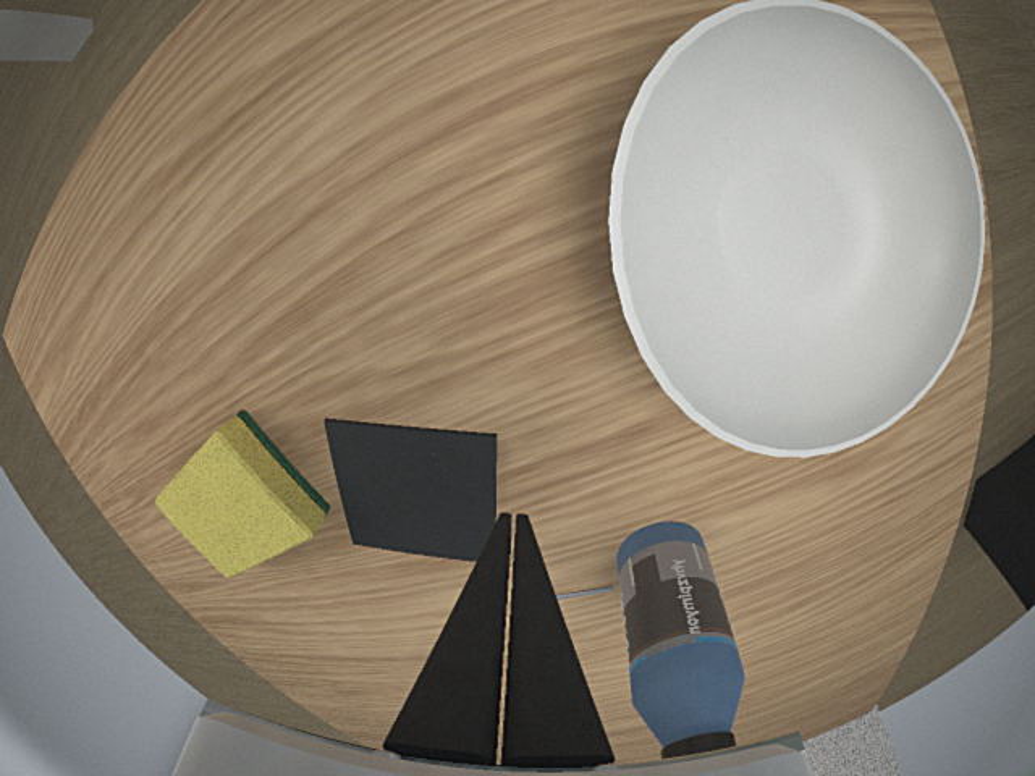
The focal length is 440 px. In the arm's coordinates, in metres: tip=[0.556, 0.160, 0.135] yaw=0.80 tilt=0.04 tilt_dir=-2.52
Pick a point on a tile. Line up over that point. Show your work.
Tile: pixel (416, 487)
Spot straight below the gripper: (526, 419)
Gap right in the picture ≈ -0.053 m
Gap up in the picture ≈ -0.042 m
Picture right, in the arm's axes = (cos(yaw), sin(yaw)) = (cos(0.80), sin(0.80)) = (0.697, 0.717)
Picture up, in the arm's axes = (-sin(yaw), cos(yaw)) = (-0.717, 0.697)
Move = gap right × picture right + gap up × picture up = -0.053 × (0.697, 0.717) + (-0.042) × (-0.717, 0.697) = (-0.007, -0.067) m
Goal = tip + move = (0.556, 0.160) + (-0.007, -0.067) = (0.549, 0.093) m
Length of the move = √((-0.007)² + (-0.067)²) = 0.067 m
Lined up before moving (within 0.02 m)? 0.067 ≥ 0.02, so no
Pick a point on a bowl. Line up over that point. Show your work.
Bowl: pixel (794, 227)
Spot straight below the gripper: (526, 419)
Gap right in the picture ≈ 0.103 m
Gap up in the picture ≈ 0.095 m
Picture right, in the arm's axes = (cos(yaw), sin(yaw)) = (cos(0.80), sin(0.80)) = (0.697, 0.717)
Picture up, in the arm's axes = (-sin(yaw), cos(yaw)) = (-0.717, 0.697)
Move = gap right × picture right + gap up × picture up = 0.103 × (0.697, 0.717) + 0.095 × (-0.717, 0.697) = (0.004, 0.140) m
Goal = tip + move = (0.556, 0.160) + (0.004, 0.140) = (0.560, 0.300) m
Length of the move = √(0.004² + 0.140²) = 0.140 m
Lined up before moving (within 0.02 m)? 0.140 ≥ 0.02, so no
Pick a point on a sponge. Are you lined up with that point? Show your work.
Sponge: pixel (241, 498)
Spot straight below the gripper: (526, 419)
Gap right in the picture ≈ -0.147 m
Gap up in the picture ≈ -0.048 m
Picture right, in the arm's axes = (cos(yaw), sin(yaw)) = (cos(0.80), sin(0.80)) = (0.697, 0.717)
Picture up, in the arm's axes = (-sin(yaw), cos(yaw)) = (-0.717, 0.697)
Move = gap right × picture right + gap up × picture up = -0.147 × (0.697, 0.717) + (-0.048) × (-0.717, 0.697) = (-0.068, -0.139) m
Goal = tip + move = (0.556, 0.160) + (-0.068, -0.139) = (0.488, 0.021) m
Length of the move = √((-0.068)² + (-0.139)²) = 0.155 m
Lined up (within 0.02 m)? 0.155 ≥ 0.02, so no
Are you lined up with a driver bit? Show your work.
Driver bit: pixel (584, 592)
Spot straight below the gripper: (526, 419)
Gap right in the picture ≈ 0.040 m
Gap up in the picture ≈ -0.114 m
Picture right, in the arm's axes = (cos(yaw), sin(yaw)) = (cos(0.80), sin(0.80)) = (0.697, 0.717)
Picture up, in the arm's axes = (-sin(yaw), cos(yaw)) = (-0.717, 0.697)
Move = gap right × picture right + gap up × picture up = 0.040 × (0.697, 0.717) + (-0.114) × (-0.717, 0.697) = (0.110, -0.051) m
Goal = tip + move = (0.556, 0.160) + (0.110, -0.051) = (0.666, 0.109) m
Length of the move = √(0.110² + (-0.051)²) = 0.121 m
Lined up (within 0.02 m)? 0.121 ≥ 0.02, so no
